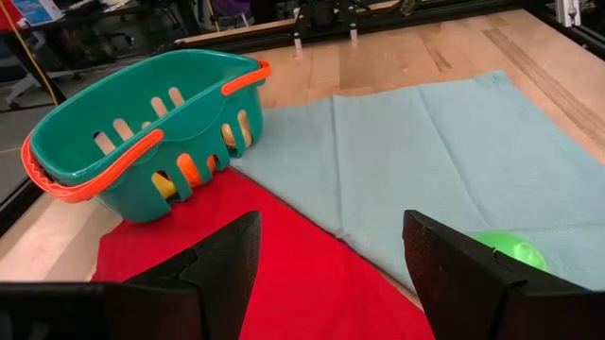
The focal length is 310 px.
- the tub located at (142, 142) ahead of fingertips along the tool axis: 139 mm
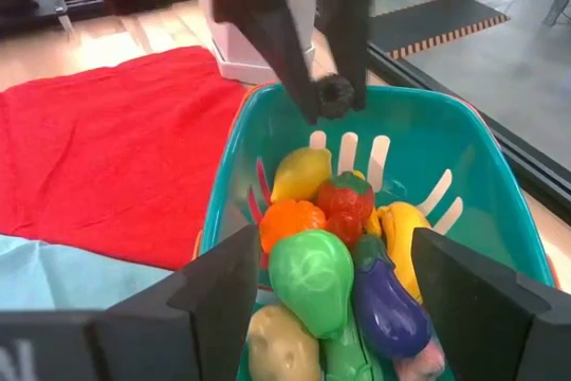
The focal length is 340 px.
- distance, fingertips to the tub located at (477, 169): 147 mm
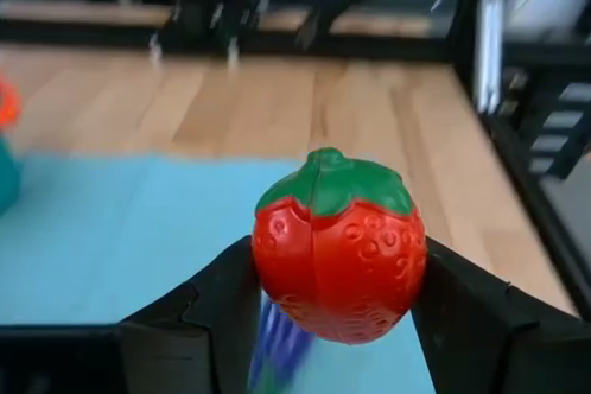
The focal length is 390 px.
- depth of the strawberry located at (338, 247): 78 mm
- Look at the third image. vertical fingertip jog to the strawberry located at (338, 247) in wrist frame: up 18 mm
